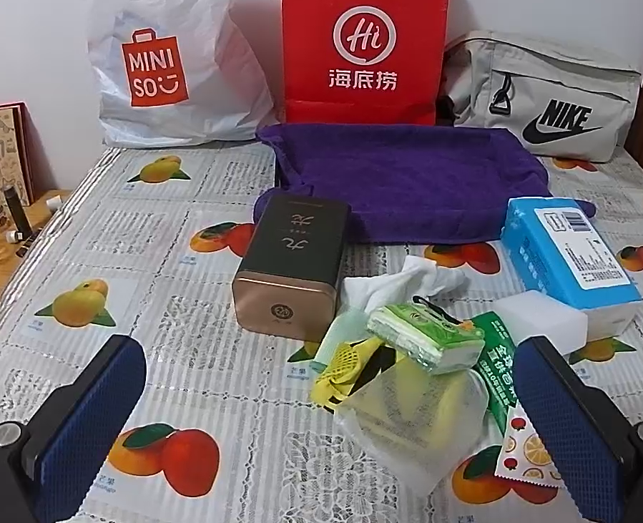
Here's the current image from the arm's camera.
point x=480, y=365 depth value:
0.325 metres
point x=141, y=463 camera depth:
0.274 metres
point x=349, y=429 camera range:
0.273 metres
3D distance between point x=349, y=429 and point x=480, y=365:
0.121 metres
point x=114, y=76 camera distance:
0.511 metres
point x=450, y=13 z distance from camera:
0.614 metres
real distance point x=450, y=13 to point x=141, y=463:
0.731 metres
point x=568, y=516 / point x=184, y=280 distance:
0.389 metres
